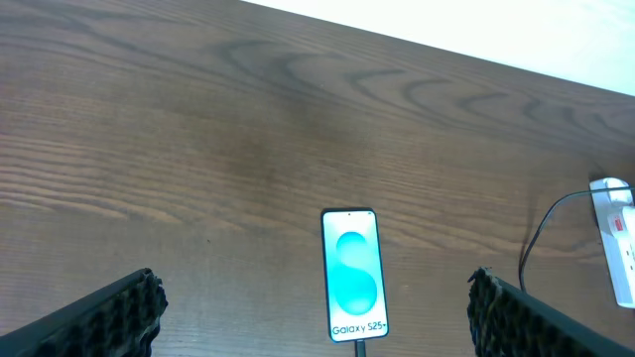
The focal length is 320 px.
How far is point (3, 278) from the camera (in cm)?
32.9
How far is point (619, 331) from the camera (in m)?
0.48
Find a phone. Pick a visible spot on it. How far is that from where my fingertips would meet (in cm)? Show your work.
Where the fingertips would meet: pixel (317, 292), depth ≈ 9.5 cm
Phone: pixel (353, 272), depth ≈ 41.2 cm
Forward = object depth - fingertip depth = 41.2 - 9.5 = 31.7 cm
Right of the fingertips ≈ 4.4 cm
Down from the fingertips ≈ 8.6 cm
Distance = sqrt(forward^2 + right^2 + down^2) = sqrt(31.7^2 + 4.4^2 + 8.6^2) = 33.1 cm
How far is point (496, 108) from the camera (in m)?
0.56
